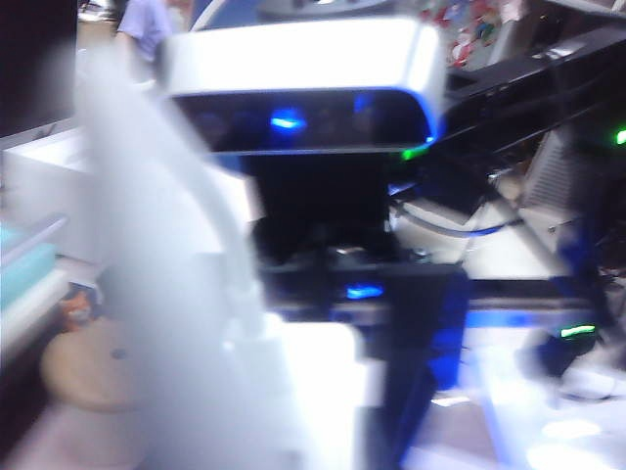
farther object (the point at (70, 420) | the point at (572, 416))	The point at (572, 416)
distance from camera to the point at (10, 130)	421mm
the point at (49, 62) depth (from camera)	451mm
measured depth of the point at (52, 264)	429mm
nearest to cam (the point at (169, 49)|the point at (96, 405))	The point at (169, 49)
